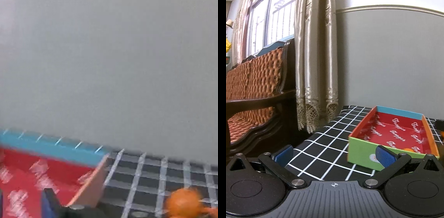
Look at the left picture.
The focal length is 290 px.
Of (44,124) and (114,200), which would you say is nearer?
(114,200)

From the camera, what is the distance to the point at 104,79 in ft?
1.746

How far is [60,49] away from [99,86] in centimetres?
10.3

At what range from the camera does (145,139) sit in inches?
20.95

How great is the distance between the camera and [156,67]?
507 millimetres

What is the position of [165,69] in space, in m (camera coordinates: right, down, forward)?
(0.102, -0.069, 0.503)

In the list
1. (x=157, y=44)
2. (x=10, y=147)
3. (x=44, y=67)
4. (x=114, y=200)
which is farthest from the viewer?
(x=44, y=67)

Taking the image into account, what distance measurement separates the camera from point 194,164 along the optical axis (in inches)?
18.86

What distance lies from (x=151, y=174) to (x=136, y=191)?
5.8 centimetres

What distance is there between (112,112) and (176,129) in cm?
12.2

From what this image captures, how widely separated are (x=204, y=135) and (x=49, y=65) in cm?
32.2

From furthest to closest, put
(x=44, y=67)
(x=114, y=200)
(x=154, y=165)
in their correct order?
(x=44, y=67) > (x=154, y=165) > (x=114, y=200)

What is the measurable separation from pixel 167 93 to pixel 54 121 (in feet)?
0.755

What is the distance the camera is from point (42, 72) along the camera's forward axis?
0.559 meters

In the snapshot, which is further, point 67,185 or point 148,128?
point 148,128

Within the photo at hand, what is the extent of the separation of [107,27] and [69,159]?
0.866ft

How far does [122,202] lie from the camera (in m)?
0.342

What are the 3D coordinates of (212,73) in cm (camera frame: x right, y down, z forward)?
(18.6, -6.2, 48.6)

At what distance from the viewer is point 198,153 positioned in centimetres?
51.3

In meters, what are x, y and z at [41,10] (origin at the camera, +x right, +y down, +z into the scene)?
(-0.124, -0.193, 0.534)

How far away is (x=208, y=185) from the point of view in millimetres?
404

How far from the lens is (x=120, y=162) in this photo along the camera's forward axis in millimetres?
455
